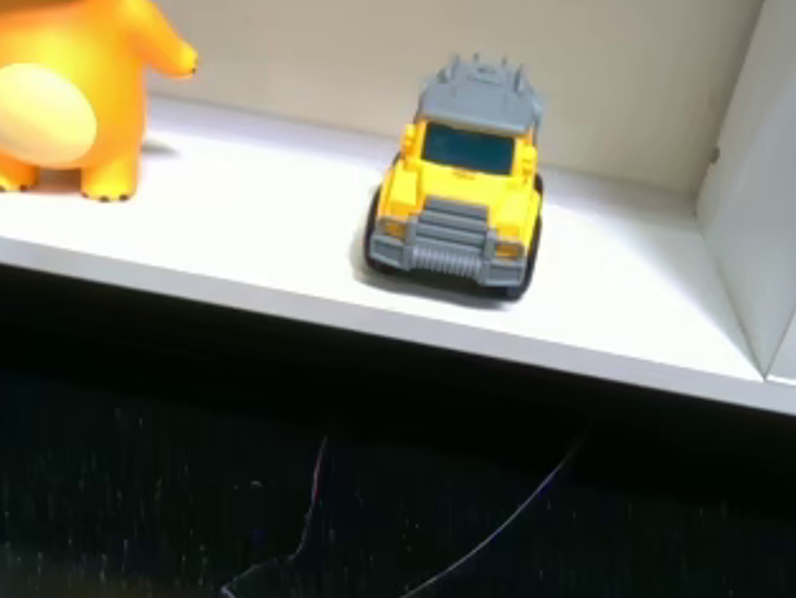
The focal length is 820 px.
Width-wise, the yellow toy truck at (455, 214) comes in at 5.2 centimetres.
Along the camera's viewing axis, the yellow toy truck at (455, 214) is 28.3 centimetres out.
